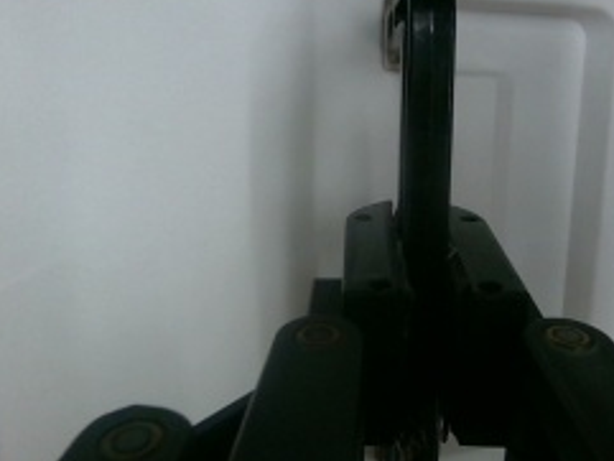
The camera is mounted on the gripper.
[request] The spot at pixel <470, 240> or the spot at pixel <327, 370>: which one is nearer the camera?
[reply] The spot at pixel <327, 370>
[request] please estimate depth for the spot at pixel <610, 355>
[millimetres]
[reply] Approximately 67 millimeters
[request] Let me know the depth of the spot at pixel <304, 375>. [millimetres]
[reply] Approximately 67 millimeters
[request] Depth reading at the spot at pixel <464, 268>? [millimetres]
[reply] Approximately 84 millimeters
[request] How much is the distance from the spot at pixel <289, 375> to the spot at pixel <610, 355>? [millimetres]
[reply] Approximately 40 millimeters
